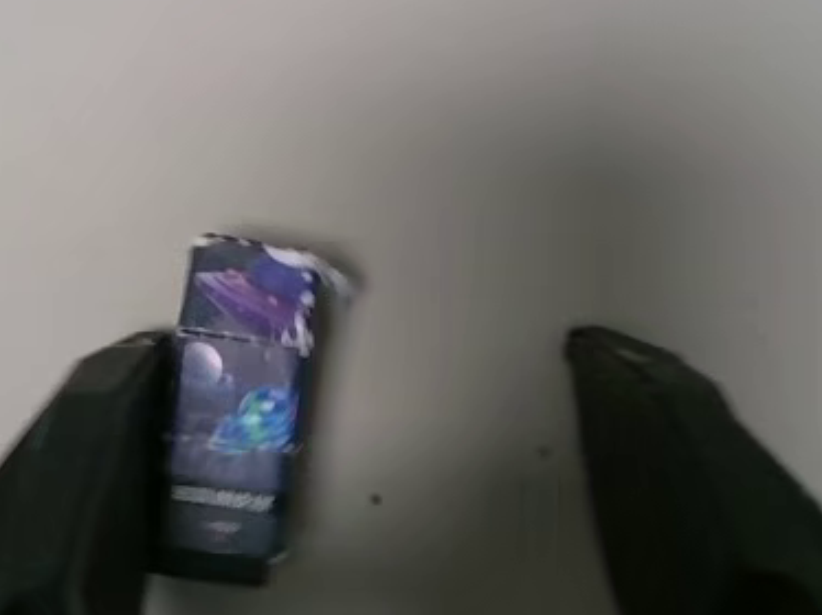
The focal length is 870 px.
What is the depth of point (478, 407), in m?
0.121
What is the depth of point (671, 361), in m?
0.102
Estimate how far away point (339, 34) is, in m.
0.128
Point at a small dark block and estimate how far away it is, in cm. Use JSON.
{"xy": [236, 398], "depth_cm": 10.8}
